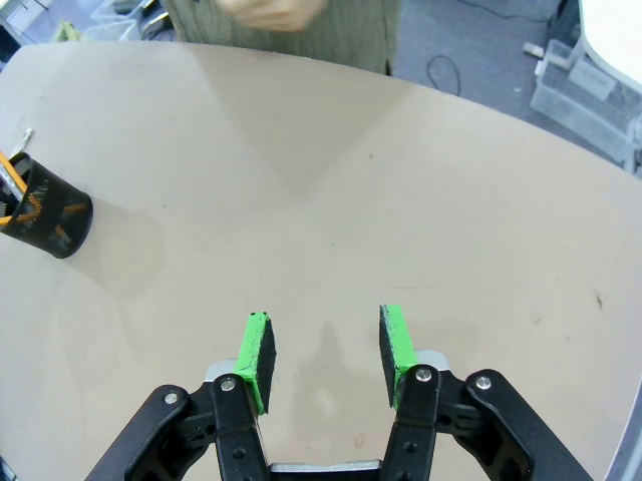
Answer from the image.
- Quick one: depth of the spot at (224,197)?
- 31.6 centimeters
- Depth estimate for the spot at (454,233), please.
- 27.7 centimeters
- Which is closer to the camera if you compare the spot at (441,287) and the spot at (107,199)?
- The spot at (441,287)
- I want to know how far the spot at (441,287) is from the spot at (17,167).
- 41.6 centimeters
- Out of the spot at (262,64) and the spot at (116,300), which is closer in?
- The spot at (116,300)
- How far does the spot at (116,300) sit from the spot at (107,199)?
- 11.2 centimeters
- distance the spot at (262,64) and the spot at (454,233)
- 26.8 centimeters
